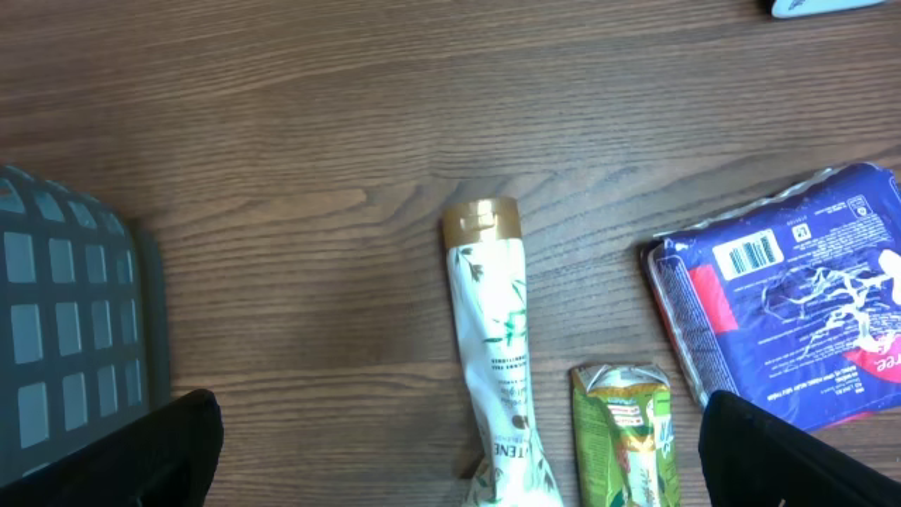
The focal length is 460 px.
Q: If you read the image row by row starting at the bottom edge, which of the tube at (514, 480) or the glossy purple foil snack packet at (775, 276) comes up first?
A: the tube
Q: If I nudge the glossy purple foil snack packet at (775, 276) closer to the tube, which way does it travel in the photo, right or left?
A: left
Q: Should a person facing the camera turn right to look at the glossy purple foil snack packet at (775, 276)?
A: no
